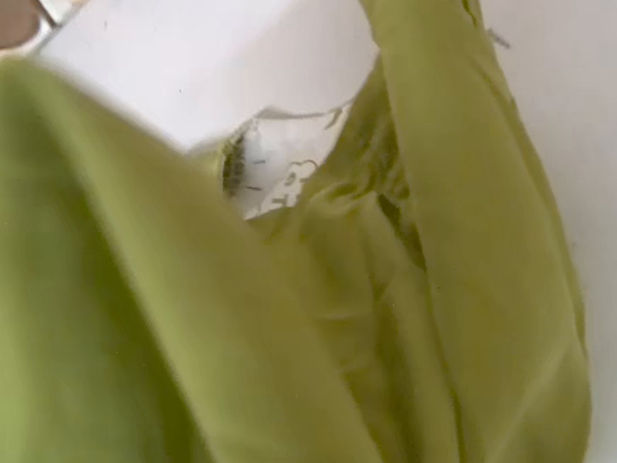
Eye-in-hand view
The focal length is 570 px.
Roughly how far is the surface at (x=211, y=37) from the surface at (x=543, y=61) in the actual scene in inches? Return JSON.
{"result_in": 7.2}
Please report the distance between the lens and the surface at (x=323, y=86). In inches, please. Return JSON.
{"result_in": 10.7}
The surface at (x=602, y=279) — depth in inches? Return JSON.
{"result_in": 7.0}
